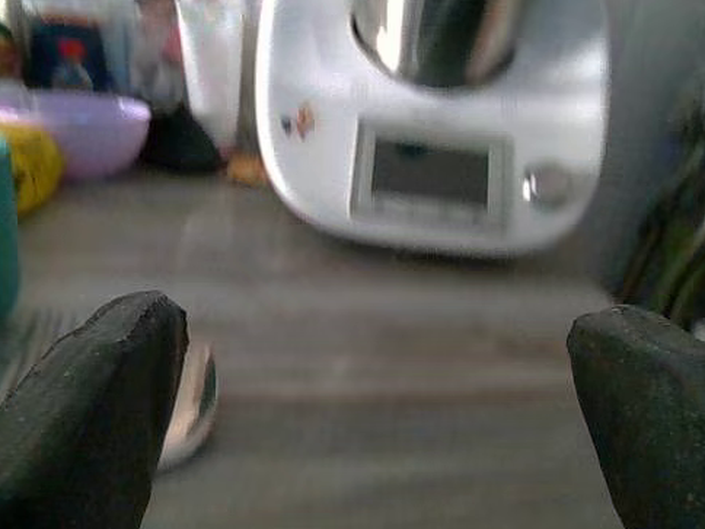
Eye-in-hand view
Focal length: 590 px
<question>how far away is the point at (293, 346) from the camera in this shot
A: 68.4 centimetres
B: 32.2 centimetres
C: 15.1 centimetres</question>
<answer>B: 32.2 centimetres</answer>
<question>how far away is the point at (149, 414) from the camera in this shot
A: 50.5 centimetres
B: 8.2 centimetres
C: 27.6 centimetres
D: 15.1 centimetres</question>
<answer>B: 8.2 centimetres</answer>
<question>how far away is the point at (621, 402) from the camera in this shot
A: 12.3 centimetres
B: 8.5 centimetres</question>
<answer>B: 8.5 centimetres</answer>
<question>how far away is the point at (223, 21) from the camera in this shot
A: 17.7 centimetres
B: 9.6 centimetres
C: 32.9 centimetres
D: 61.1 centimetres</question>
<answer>D: 61.1 centimetres</answer>
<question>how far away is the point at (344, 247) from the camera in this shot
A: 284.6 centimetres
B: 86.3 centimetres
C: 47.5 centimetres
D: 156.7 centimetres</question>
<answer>C: 47.5 centimetres</answer>
